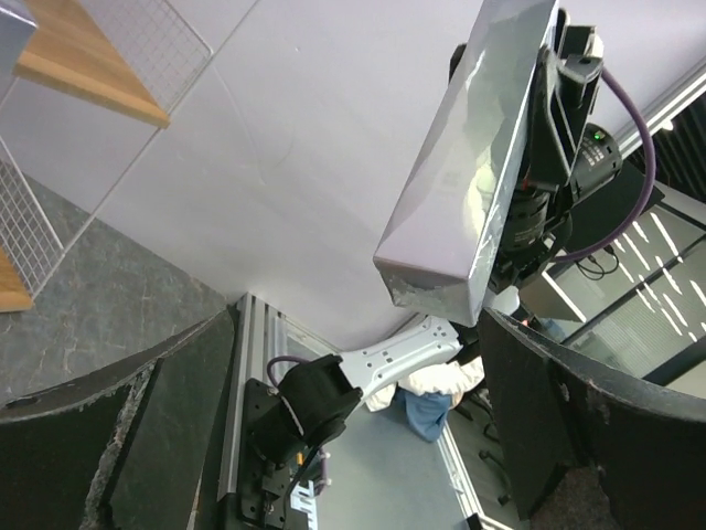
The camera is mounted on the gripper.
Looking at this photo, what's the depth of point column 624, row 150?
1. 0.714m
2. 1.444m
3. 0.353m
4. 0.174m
1.
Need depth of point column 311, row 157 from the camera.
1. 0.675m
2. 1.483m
1.
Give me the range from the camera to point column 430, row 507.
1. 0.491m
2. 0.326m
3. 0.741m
3.
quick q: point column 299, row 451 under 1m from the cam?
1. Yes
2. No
1.
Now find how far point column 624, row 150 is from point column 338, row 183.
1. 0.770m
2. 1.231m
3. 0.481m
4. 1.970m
3.
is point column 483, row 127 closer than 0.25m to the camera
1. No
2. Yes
2.
